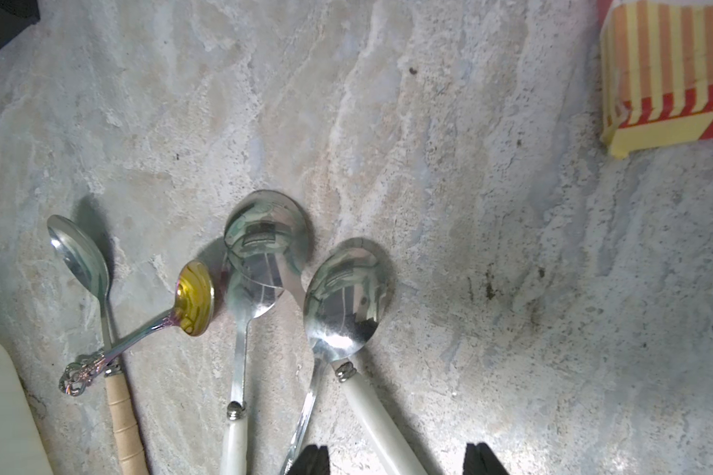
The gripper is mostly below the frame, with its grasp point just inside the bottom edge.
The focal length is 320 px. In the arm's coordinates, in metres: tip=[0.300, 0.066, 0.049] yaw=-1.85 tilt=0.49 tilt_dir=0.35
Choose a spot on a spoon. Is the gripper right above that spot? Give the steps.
Spoon: pixel (81, 255)
Where the gripper would land: (422, 395)
Offset right in the picture ≈ -0.207 m
Offset up in the picture ≈ 0.054 m
Picture right, in the arm's axes = (cos(yaw), sin(yaw)) = (cos(-1.85), sin(-1.85)) = (-0.276, -0.961)
Picture up, in the arm's axes = (-sin(yaw), cos(yaw)) = (0.961, -0.276)
Move = offset right · picture right + offset up · picture up = -0.207 · (-0.276, -0.961) + 0.054 · (0.961, -0.276) = (0.109, 0.184) m
New position = tip + move = (0.300, 0.066) + (0.109, 0.184) = (0.409, 0.250) m
Distance to move = √(0.109² + 0.184²) = 0.214 m
Lined up (within 0.02 m)? 0.214 ≥ 0.02, so no
